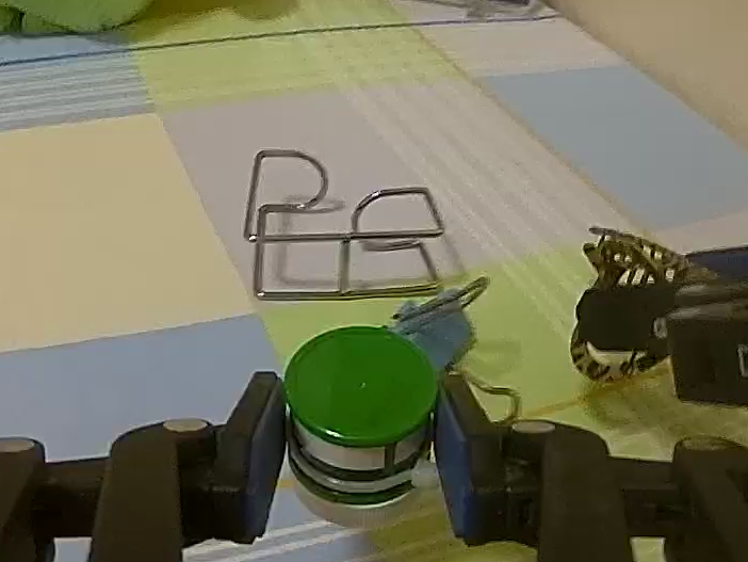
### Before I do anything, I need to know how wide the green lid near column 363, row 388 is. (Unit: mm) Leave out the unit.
28

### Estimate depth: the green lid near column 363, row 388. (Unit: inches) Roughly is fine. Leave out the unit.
6

